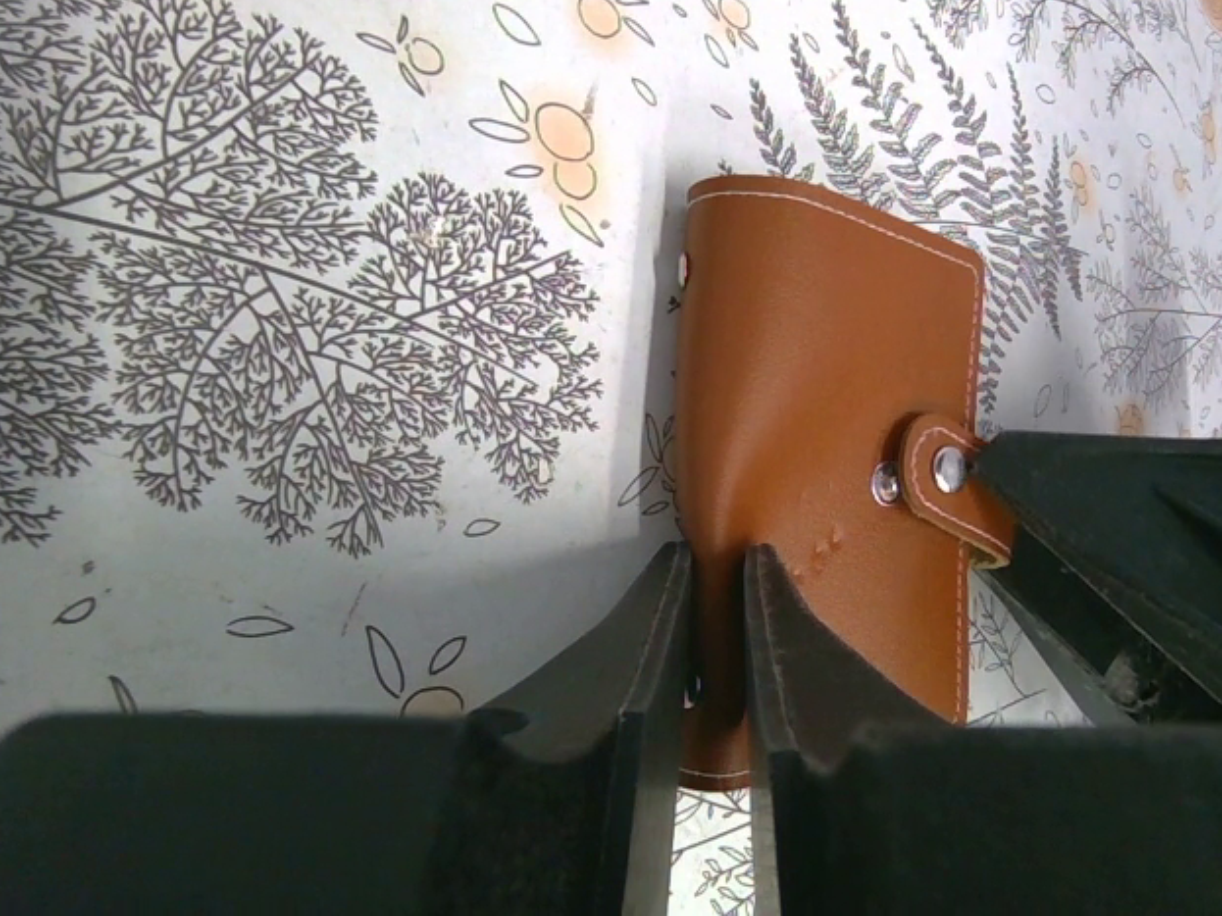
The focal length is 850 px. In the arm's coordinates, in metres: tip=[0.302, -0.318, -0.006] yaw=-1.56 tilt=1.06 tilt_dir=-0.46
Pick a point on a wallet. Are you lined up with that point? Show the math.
Wallet: pixel (830, 316)
Spot straight below the gripper: (686, 556)
Offset right in the image ~ 0.021 m
Offset up in the image ~ 0.045 m
Image right, in the arm's axes = (cos(yaw), sin(yaw)) = (cos(-1.56), sin(-1.56)) = (0.011, -1.000)
Image up, in the arm's axes = (-sin(yaw), cos(yaw)) = (1.000, 0.011)
Move = offset right * image right + offset up * image up = 0.021 * (0.011, -1.000) + 0.045 * (1.000, 0.011) = (0.045, -0.021) m
New position = tip + move = (0.302, -0.318) + (0.045, -0.021) = (0.347, -0.339) m
Distance to move = sqrt(0.045**2 + (-0.021)**2) = 0.050 m
Lined up (within 0.02 m)? 0.050 >= 0.02, so no
